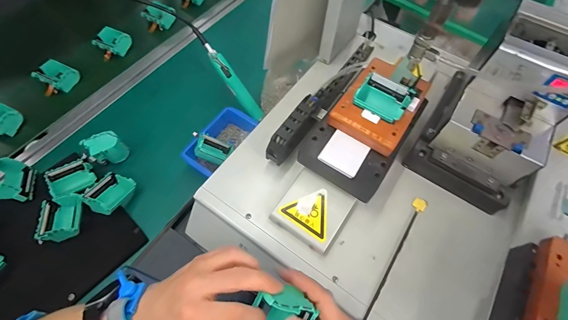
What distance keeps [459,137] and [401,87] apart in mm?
111

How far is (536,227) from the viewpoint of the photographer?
1.314 feet

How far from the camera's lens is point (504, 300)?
33.9 centimetres

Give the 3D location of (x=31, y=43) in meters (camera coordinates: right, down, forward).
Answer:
(-0.782, -0.359, 0.898)

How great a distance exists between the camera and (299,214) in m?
0.41

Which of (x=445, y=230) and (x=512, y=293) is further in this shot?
(x=445, y=230)

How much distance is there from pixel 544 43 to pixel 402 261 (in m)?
0.36

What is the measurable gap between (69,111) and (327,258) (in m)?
0.64

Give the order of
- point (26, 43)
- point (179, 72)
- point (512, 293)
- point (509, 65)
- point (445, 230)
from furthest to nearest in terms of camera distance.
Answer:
point (26, 43)
point (179, 72)
point (445, 230)
point (509, 65)
point (512, 293)

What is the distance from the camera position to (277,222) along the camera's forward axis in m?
0.42

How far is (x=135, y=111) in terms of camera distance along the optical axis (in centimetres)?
65.5

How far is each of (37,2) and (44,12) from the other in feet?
0.11

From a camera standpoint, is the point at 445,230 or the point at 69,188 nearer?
the point at 445,230

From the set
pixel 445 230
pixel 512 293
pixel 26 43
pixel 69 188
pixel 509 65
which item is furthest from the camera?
pixel 26 43

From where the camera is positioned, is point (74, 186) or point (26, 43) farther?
point (26, 43)

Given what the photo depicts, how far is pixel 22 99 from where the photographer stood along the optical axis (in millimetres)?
636

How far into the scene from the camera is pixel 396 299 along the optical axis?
38.6 centimetres

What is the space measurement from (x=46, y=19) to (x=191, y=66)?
55.9 cm

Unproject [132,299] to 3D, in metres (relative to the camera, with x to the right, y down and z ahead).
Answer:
(-0.152, 0.139, 0.289)

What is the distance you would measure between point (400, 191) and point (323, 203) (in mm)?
130

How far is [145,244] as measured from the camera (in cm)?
51.3

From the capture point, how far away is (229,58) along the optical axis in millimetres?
1005

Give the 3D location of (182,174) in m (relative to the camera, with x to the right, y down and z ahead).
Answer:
(-0.212, 0.030, 0.604)
